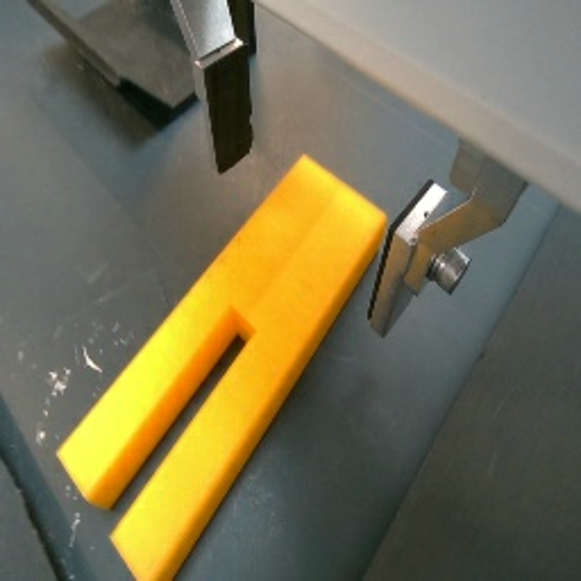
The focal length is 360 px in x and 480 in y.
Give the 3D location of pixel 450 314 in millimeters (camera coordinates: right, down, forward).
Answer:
(81, 9, 172)

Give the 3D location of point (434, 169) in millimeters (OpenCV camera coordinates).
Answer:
(90, -55, 211)

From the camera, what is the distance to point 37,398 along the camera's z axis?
157mm

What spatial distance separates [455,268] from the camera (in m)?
0.110

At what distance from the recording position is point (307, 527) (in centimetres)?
13.6

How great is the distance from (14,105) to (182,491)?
24.0 cm

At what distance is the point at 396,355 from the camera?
0.164 m

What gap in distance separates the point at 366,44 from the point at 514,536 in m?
0.107

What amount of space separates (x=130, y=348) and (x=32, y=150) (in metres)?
0.134

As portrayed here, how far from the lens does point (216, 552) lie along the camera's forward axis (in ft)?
0.436

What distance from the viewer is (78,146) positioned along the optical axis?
0.732 ft

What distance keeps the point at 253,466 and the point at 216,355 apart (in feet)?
0.125

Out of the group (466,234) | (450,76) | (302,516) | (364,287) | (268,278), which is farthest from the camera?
(364,287)

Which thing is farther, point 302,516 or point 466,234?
point 302,516

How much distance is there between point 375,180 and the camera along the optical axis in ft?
0.682

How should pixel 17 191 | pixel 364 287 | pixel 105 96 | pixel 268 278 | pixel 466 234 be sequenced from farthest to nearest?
pixel 105 96 → pixel 17 191 → pixel 364 287 → pixel 268 278 → pixel 466 234

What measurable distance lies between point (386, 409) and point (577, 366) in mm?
68

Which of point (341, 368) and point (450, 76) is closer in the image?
point (450, 76)

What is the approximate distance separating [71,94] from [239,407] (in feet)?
0.717

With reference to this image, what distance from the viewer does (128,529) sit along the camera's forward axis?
4.65 inches

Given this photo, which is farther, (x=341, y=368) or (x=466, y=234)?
(x=341, y=368)

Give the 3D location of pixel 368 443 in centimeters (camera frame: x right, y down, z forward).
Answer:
(3.6, 4.8, 14.8)

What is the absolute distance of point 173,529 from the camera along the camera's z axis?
118mm
